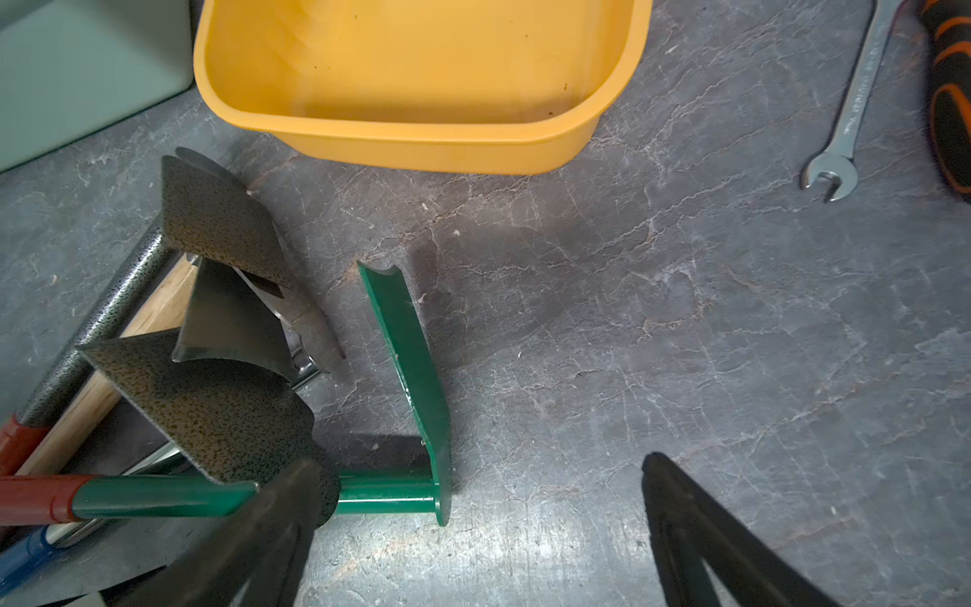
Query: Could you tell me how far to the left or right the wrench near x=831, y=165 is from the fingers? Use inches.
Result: 7.7 inches to the right
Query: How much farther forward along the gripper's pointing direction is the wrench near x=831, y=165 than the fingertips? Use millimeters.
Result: 137 millimeters
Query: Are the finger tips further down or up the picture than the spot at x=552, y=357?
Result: down
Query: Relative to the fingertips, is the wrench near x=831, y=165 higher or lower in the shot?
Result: higher
